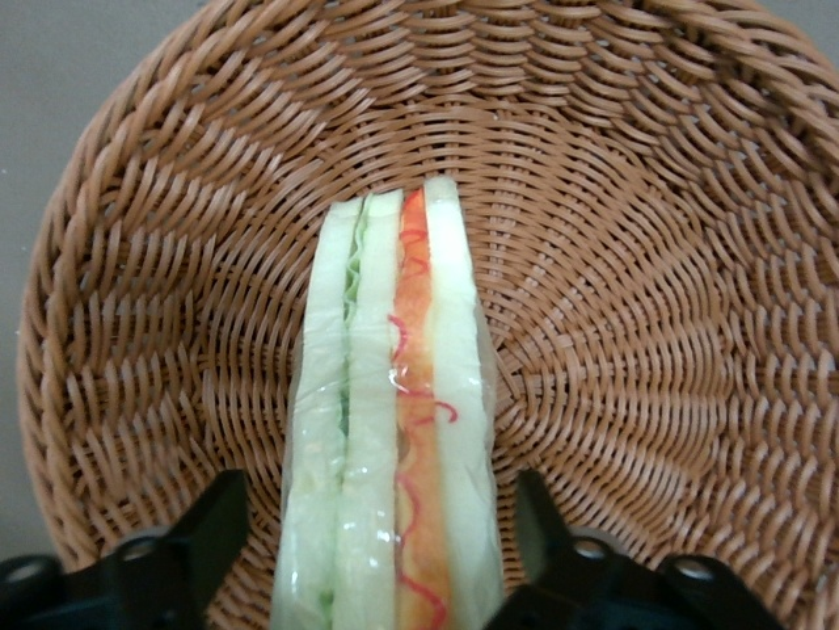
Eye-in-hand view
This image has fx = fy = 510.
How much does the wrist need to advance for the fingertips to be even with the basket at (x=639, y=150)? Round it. Around 5 cm forward.
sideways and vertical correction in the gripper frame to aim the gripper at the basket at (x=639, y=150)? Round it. Go 9 cm to the right and 11 cm up.
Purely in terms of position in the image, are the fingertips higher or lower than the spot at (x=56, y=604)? The fingertips are higher in the image.
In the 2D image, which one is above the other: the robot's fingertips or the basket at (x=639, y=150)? In the 2D image, the basket at (x=639, y=150) is above the robot's fingertips.
